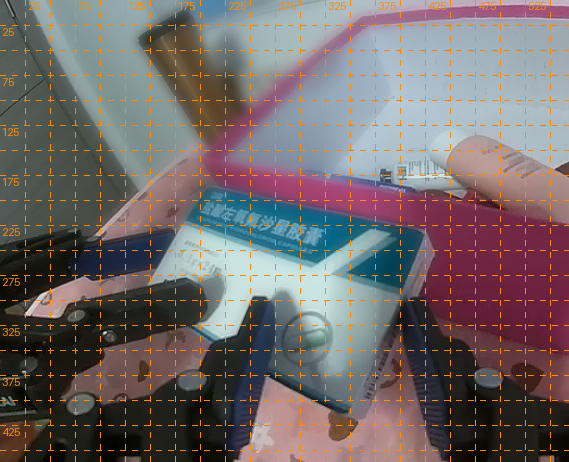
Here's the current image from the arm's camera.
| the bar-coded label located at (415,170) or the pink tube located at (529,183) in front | pink tube |
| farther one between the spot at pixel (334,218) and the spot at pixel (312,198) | spot at pixel (312,198) |
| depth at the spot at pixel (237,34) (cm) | 54.4 |
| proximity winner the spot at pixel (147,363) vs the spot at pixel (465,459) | spot at pixel (465,459) |
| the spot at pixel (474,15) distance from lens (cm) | 26.4 |
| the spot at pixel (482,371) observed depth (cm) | 7.4 |
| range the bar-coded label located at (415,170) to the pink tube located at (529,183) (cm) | 10.2 |
